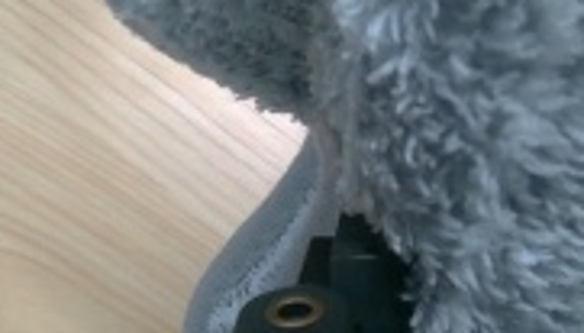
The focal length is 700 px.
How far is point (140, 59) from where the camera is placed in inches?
9.12

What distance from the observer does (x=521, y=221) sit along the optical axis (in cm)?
6.8

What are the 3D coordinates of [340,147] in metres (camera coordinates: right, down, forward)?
(0.006, -0.002, 0.081)

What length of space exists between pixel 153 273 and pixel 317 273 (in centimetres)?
12.6

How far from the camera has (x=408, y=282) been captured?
0.08 m

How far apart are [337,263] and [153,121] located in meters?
0.15

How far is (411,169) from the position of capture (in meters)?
0.07

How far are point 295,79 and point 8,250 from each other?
0.15 m

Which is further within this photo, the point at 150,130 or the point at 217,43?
the point at 150,130

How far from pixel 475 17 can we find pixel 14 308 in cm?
17.6

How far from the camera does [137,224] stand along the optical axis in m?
0.21

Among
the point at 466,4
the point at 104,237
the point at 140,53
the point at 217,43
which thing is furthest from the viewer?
the point at 140,53

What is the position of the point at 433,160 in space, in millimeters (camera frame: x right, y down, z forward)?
(14, -1, 69)

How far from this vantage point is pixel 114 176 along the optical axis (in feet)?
0.71

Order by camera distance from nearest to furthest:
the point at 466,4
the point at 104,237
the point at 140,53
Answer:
1. the point at 466,4
2. the point at 104,237
3. the point at 140,53

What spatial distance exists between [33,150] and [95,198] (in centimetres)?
2.5

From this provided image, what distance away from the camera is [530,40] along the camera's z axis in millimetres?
63

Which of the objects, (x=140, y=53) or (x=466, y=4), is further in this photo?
(x=140, y=53)

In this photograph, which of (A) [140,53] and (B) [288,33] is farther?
(A) [140,53]

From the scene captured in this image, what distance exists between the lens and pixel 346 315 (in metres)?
0.07

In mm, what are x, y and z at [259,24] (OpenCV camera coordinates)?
(-3, -16, 83)

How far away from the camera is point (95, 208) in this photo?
214 millimetres

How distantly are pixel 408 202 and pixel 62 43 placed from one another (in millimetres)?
189
